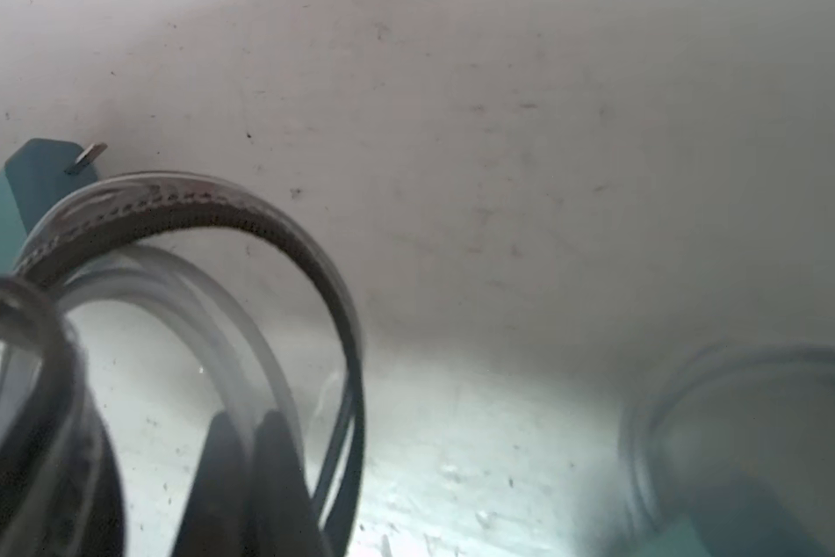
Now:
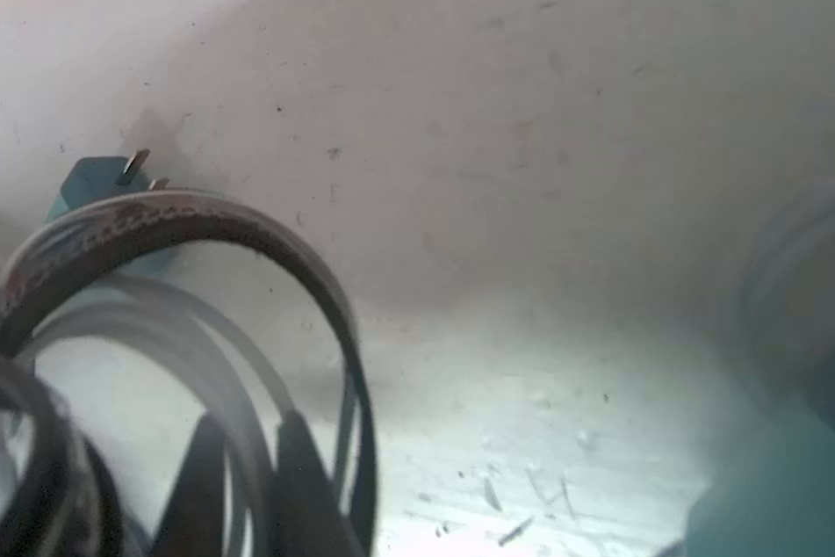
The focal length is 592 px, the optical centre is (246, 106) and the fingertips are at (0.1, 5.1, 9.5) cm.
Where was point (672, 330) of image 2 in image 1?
[583, 434]
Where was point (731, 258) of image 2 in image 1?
[648, 381]
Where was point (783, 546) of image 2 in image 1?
out of view
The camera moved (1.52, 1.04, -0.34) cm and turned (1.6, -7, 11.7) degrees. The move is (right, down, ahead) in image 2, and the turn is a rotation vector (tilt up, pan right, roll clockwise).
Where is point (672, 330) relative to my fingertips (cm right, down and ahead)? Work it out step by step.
Match in image 1: (583, 434)
Lens distortion: small
With the camera's turn undone = (583, 434) rotated by (-1.6, 7, -11.7) degrees = (763, 396)
Shift in x = 763 - 672 = 91 px
Pixels from centre = 763 - 246 = 517 px
Depth = (focal length * move right - pixels from centre * move ahead) / shift = (592 * 1.52 - 517 * (-0.34)) / 91 = (899.84 - (-175.78)) / 91 = 1075.62 / 91 = 11.8 cm
Right of the camera ≈ 8.5 cm
Down from the camera ≈ 4.2 cm
From the fingertips = (right, down, depth) - fingertips = (8.5, 4.2, 11.8) - (0.1, 5.1, 9.5) = (8.4, -0.9, 2.3) cm
Between the fingers? no
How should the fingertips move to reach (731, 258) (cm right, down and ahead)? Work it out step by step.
Match in image 1: (648, 381)
Lens distortion: small
With the camera's turn undone = (648, 381) rotated by (-1.6, 7, -11.7) degrees = (827, 326)
Shift in x = 827 - 731 = 96 px
Pixels from centre = 827 - 246 = 581 px
Depth = (focal length * move right - pixels from centre * move ahead) / shift = (592 * 1.52 - 581 * (-0.34)) / 96 = (899.84 - (-197.54)) / 96 = 1097.38 / 96 = 11.4 cm
Right of the camera ≈ 9.4 cm
Down from the camera ≈ 2.8 cm
From the fingertips = (right, down, depth) - fingertips = (9.4, 2.8, 11.4) - (0.1, 5.1, 9.5) = (9.3, -2.3, 1.9) cm
Between the fingers? no
